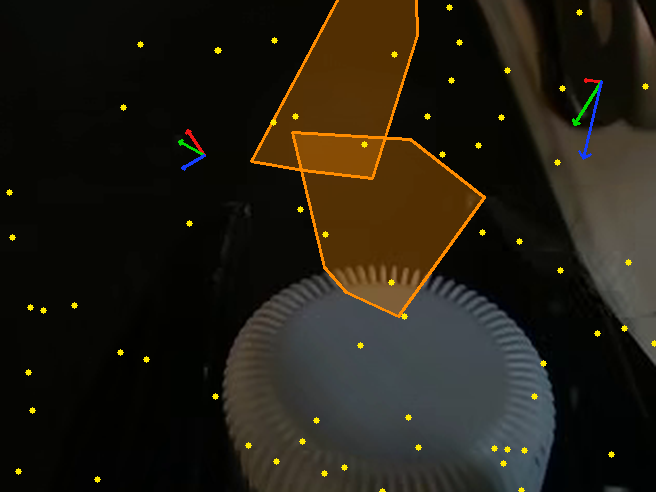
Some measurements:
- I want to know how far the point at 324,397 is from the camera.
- 7.0 centimetres
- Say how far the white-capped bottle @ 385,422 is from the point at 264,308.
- 1.4 centimetres
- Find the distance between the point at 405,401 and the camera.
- 7.1 centimetres
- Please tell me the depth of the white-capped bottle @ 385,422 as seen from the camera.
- 7.0 centimetres
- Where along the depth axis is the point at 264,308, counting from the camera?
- 7.6 centimetres
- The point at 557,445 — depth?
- 7.4 centimetres
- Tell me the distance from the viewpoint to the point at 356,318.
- 7.5 centimetres
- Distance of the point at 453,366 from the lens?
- 7.3 centimetres
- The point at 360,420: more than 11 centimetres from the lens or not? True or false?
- false
